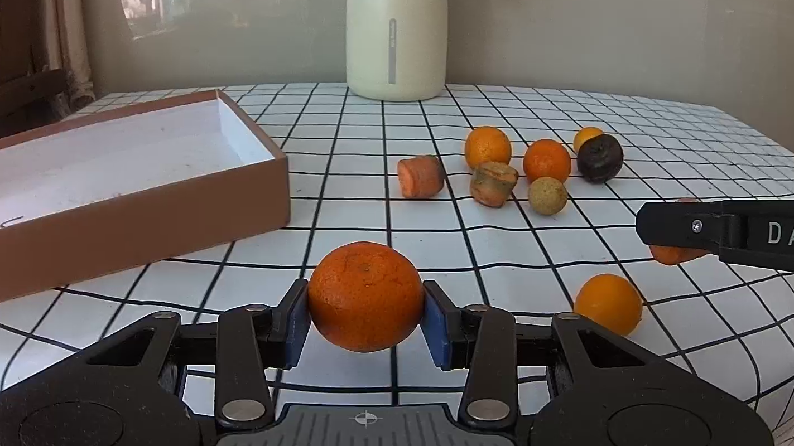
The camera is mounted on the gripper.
### Hey, how wide's the large orange at (365, 291)?
The large orange at (365, 291) is roughly 3.8 cm across.

### Can you tell me whether the brown box at (154, 195) or the cream thermos jug at (395, 19) is closer to the camera?
Between the brown box at (154, 195) and the cream thermos jug at (395, 19), the one closer to the camera is the brown box.

